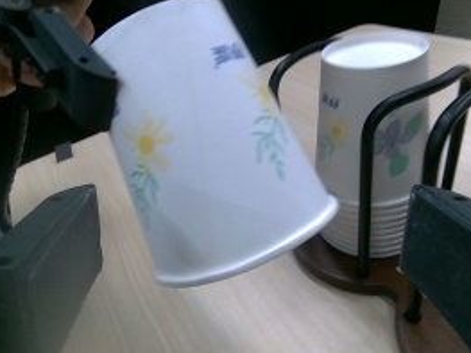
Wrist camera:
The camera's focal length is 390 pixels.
The longest measurement of the cup at [233, 203] is around 8.7 centimeters.
The physical width of the cup at [233, 203] comes out to 5.6 centimeters.
